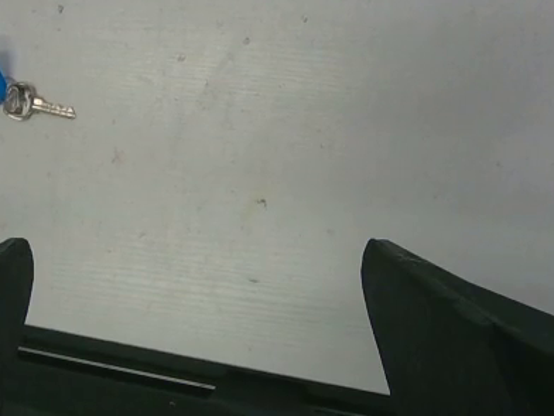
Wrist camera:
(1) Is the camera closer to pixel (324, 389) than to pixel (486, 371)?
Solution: No
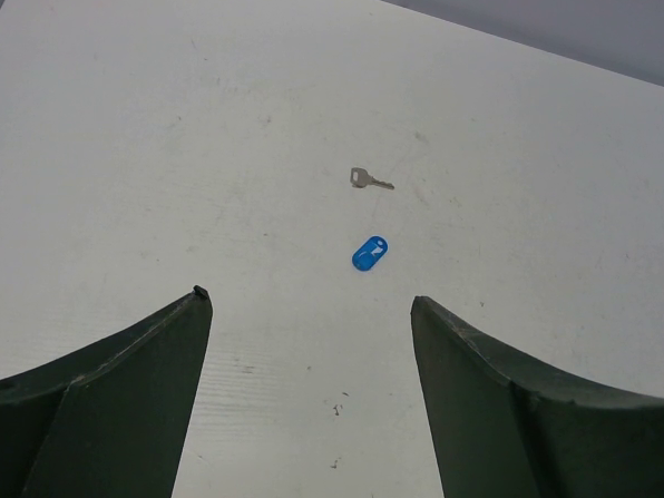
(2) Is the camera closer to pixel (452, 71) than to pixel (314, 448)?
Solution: No
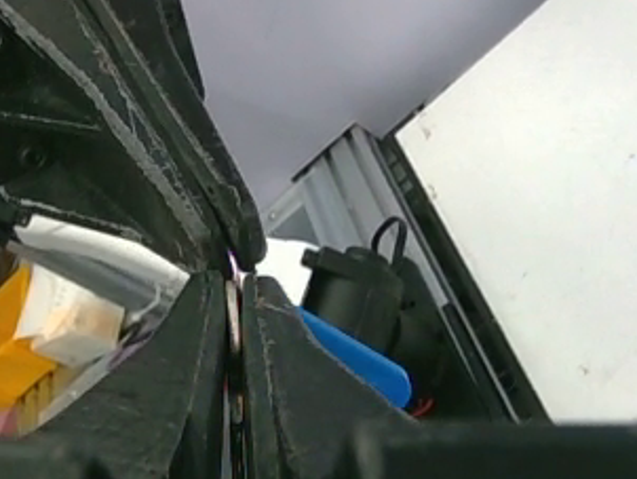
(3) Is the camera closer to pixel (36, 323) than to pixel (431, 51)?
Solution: No
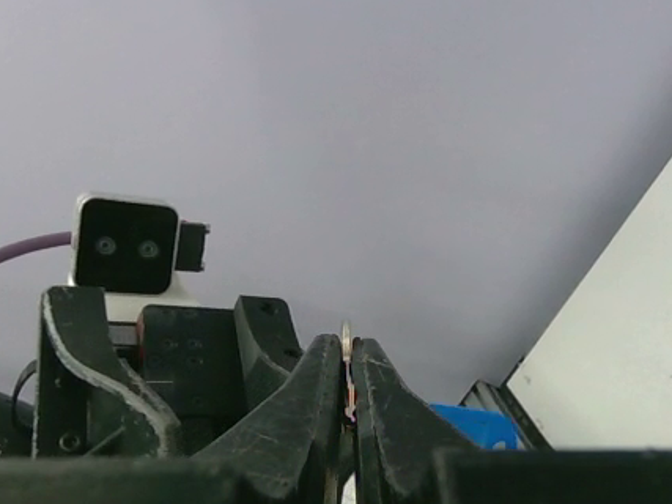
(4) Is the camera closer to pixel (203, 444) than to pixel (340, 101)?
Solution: Yes
